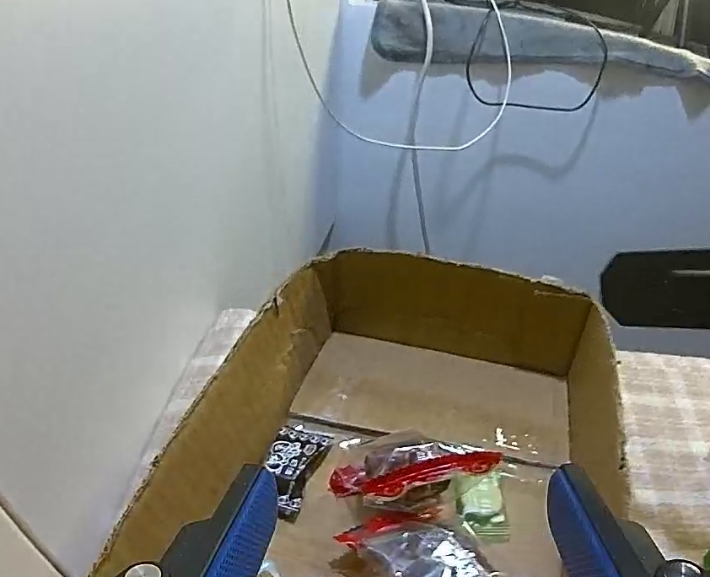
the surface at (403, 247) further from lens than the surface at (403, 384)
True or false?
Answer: true
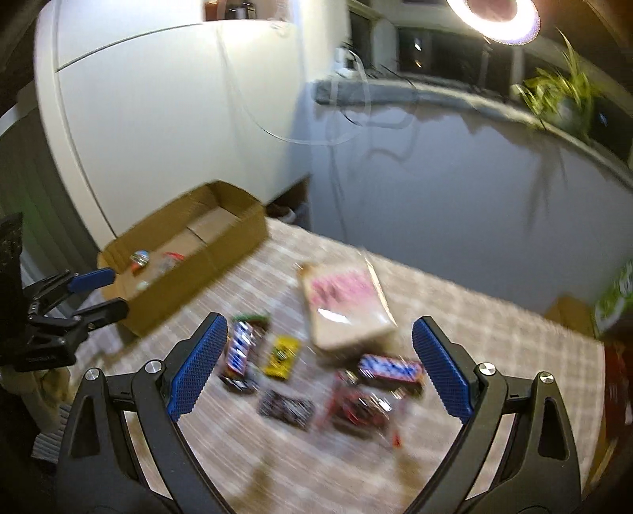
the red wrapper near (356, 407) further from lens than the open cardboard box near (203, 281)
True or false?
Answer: false
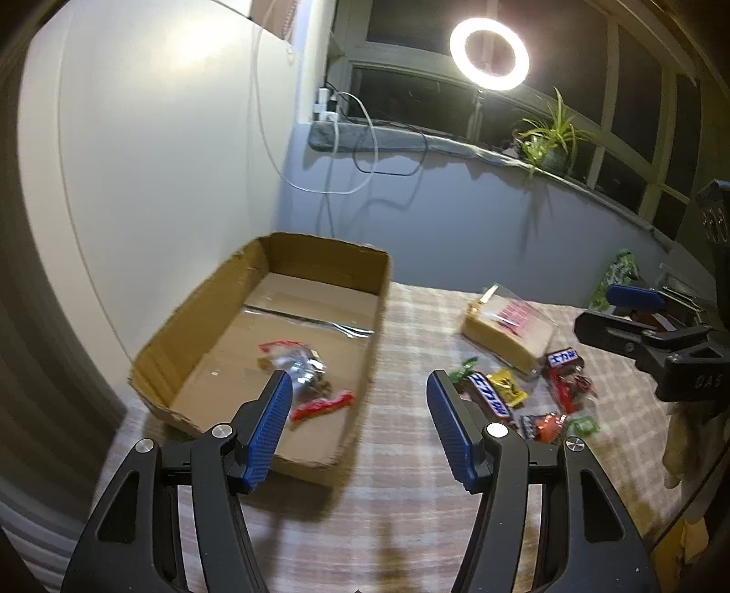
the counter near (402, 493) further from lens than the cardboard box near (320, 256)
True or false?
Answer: false
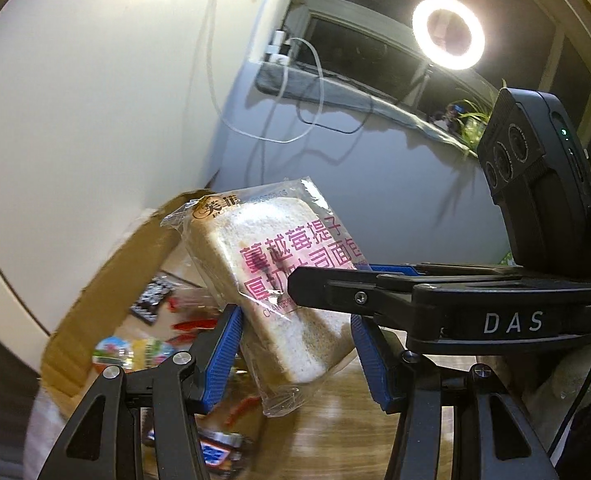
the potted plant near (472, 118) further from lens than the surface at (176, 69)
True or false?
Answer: true
